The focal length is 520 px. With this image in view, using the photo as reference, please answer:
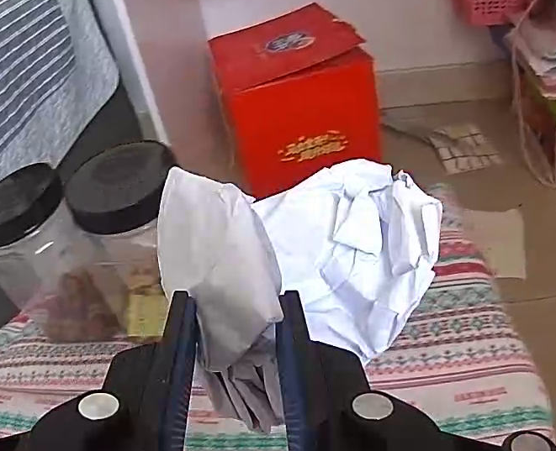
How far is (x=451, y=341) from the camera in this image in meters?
0.399

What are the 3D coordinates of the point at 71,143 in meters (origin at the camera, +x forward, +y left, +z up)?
(0.922, 0.392, 0.153)

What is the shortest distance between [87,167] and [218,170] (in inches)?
28.02

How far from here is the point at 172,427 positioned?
0.080 meters

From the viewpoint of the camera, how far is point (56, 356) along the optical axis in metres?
0.467

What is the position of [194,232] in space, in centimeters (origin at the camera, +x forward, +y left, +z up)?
(13.4, 2.2, -0.2)

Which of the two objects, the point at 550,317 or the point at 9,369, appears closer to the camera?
the point at 9,369

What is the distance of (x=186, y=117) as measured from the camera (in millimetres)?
971

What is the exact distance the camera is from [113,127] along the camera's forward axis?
1.114 metres

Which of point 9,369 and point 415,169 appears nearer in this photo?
point 9,369

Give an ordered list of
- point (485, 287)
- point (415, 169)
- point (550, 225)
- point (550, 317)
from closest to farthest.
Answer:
point (485, 287) < point (550, 317) < point (550, 225) < point (415, 169)

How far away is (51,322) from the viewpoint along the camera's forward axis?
46.0 cm

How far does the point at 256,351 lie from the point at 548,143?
0.964 metres

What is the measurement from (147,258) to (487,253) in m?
0.631

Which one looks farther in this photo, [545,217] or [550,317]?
[545,217]

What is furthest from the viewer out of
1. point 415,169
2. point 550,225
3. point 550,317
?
point 415,169

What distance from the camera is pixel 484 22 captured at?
923 millimetres

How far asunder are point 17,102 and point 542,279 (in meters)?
0.906

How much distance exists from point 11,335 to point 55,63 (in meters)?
0.560

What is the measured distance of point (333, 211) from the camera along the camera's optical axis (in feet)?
0.517

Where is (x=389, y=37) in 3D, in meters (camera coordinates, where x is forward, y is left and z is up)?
(1.144, -0.267, 0.437)

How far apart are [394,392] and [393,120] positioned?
0.908m

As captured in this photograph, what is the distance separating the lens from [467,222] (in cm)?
88.7
